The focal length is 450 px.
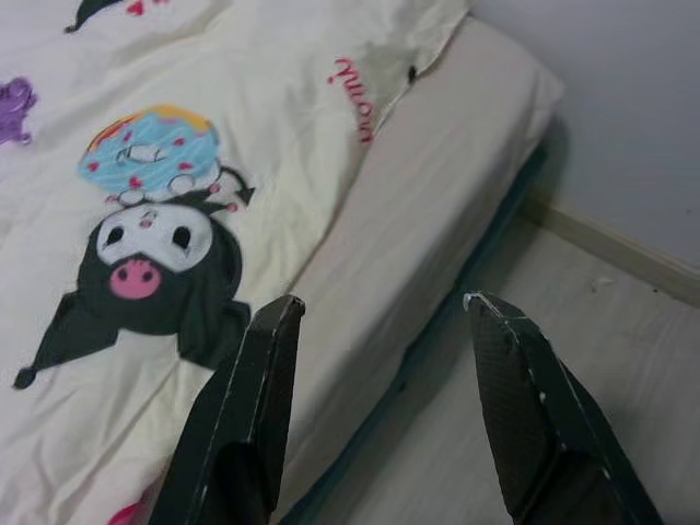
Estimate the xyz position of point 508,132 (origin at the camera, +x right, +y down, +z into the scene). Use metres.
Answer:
(0.173, -0.151, 0.501)

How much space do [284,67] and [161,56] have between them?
143mm

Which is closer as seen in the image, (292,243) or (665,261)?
(292,243)

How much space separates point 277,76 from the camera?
0.461m

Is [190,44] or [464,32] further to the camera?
[464,32]

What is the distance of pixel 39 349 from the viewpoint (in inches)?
13.82

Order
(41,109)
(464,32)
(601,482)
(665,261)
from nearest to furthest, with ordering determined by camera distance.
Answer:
(601,482)
(41,109)
(464,32)
(665,261)

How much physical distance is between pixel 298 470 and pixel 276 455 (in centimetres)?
34.3

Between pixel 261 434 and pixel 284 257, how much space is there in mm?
353

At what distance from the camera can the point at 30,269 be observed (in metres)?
0.384

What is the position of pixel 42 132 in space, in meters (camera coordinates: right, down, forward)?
(-0.315, -0.136, 0.449)

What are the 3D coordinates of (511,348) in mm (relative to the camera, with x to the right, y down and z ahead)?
(30, 16, 86)

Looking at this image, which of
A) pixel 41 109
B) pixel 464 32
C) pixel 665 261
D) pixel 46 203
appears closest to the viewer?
pixel 46 203

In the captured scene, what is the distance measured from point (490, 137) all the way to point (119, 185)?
385mm

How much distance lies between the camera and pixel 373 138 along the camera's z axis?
47.9cm

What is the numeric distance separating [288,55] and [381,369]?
339mm

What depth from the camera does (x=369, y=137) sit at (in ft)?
1.542

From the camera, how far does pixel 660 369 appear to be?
2.484ft

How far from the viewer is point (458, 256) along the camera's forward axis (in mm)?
503

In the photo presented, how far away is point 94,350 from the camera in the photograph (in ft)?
1.163

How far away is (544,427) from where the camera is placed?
7.1 cm

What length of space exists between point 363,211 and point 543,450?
1.282ft

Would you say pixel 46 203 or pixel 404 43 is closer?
pixel 46 203
